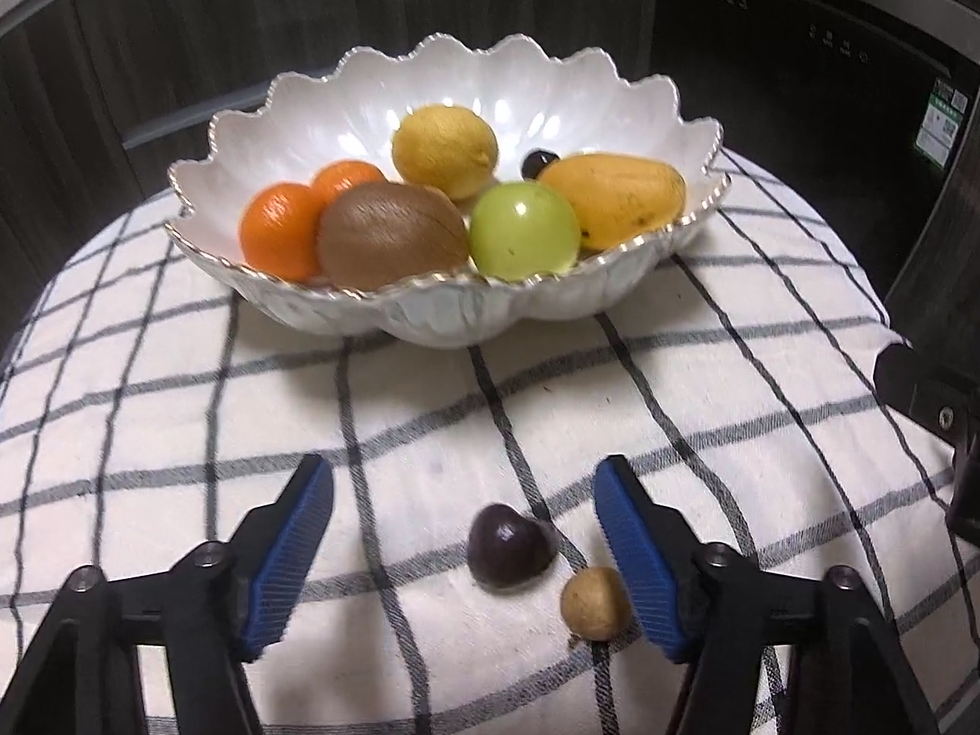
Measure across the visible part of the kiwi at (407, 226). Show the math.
Actual span ≈ 6.1 cm
Opposite edges: (317, 250), (460, 213)
Apparent span = √((460 - 317)² + (250 - 213)²) = 148 px
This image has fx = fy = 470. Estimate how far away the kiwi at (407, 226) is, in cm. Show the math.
Distance from the camera = focal length · actual span / apparent span = 470 · 6.1 / 148 = 19.4 cm
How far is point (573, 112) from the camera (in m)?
0.289
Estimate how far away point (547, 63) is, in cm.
29.5
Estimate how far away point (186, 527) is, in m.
0.150
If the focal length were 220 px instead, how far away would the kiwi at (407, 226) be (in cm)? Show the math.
Distance from the camera = focal length · actual span / apparent span = 220 · 6.1 / 148 = 9.1 cm
